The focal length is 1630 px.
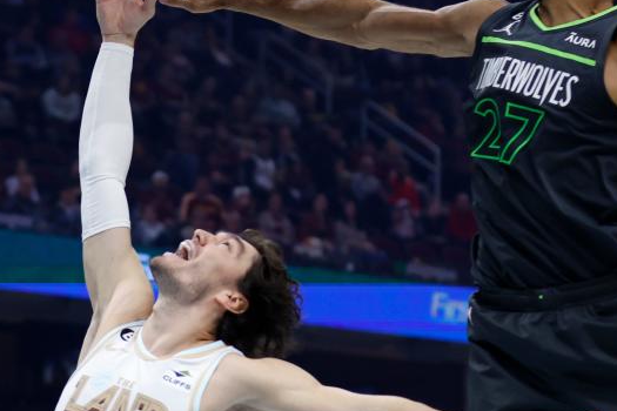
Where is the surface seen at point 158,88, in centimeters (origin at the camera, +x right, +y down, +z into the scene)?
(-151, -117, 1637)

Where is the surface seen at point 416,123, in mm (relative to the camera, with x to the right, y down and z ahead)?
(1247, -942, 18712)

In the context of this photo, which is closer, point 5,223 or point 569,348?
point 569,348

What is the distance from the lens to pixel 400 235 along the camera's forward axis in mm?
16375

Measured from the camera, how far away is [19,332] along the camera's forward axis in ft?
52.8

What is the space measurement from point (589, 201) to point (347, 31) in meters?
1.01

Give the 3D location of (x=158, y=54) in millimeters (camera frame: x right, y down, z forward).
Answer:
(-1563, -1571, 16974)

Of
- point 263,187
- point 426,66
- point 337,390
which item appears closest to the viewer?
point 337,390

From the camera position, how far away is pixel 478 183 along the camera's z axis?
148 inches

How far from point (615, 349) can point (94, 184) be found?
54.4 inches

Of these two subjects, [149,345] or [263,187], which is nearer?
[149,345]

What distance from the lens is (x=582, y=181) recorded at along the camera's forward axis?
11.7 feet

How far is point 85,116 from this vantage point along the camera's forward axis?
424 cm

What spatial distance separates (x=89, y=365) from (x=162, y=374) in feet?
0.68

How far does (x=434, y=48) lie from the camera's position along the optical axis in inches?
162

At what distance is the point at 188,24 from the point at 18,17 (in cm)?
218

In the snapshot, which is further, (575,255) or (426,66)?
(426,66)

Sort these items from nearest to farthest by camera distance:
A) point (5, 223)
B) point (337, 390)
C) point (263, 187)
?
point (337, 390) → point (5, 223) → point (263, 187)

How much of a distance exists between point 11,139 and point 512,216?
1142 centimetres

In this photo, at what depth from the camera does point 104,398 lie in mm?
3659

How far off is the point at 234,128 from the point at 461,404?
448 centimetres

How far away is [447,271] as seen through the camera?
15337mm

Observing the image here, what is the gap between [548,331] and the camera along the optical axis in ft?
11.7
